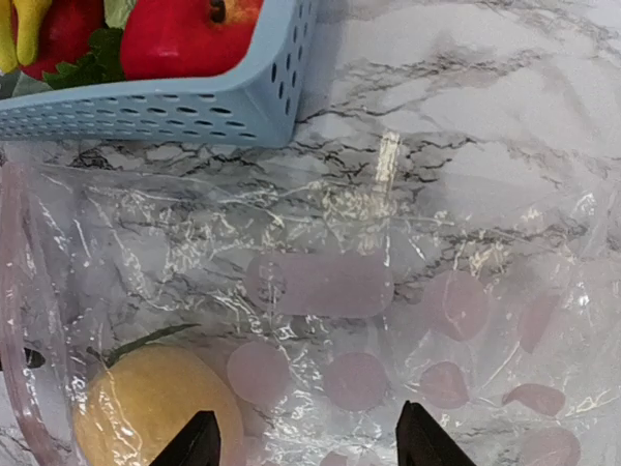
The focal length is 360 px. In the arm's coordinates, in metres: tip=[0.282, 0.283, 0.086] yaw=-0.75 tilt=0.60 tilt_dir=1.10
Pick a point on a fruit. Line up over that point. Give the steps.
Fruit: at (176, 38)
Where the gripper would land: (333, 369)
Error right in the image: about -0.048 m
Error up in the image: about 0.130 m
Image right, in the arm's axes = (cos(yaw), sin(yaw)) = (cos(-0.75), sin(-0.75)) = (0.732, -0.682)
Image up, in the arm's axes = (-sin(yaw), cos(yaw)) = (0.682, 0.732)
Move = error right * image right + error up * image up = -0.048 * (0.732, -0.682) + 0.130 * (0.682, 0.732) = (0.054, 0.128) m
Target = tip + move = (0.282, 0.283) + (0.054, 0.128) = (0.336, 0.411) m
Distance to move = sqrt(0.054^2 + 0.128^2) = 0.139 m
Lined up to begin with (within 0.02 m)? 0.139 >= 0.02, so no
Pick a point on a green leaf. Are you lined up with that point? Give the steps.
Green leaf: at (97, 67)
Where the gripper would land: (333, 369)
Error right in the image: about -0.124 m
Error up in the image: about 0.158 m
Image right, in the arm's axes = (cos(yaw), sin(yaw)) = (cos(-0.75), sin(-0.75)) = (0.732, -0.682)
Image up, in the arm's axes = (-sin(yaw), cos(yaw)) = (0.682, 0.732)
Move = error right * image right + error up * image up = -0.124 * (0.732, -0.682) + 0.158 * (0.682, 0.732) = (0.017, 0.200) m
Target = tip + move = (0.282, 0.283) + (0.017, 0.200) = (0.299, 0.483) m
Distance to move = sqrt(0.017^2 + 0.200^2) = 0.201 m
Lined up (within 0.02 m)? 0.201 >= 0.02, so no
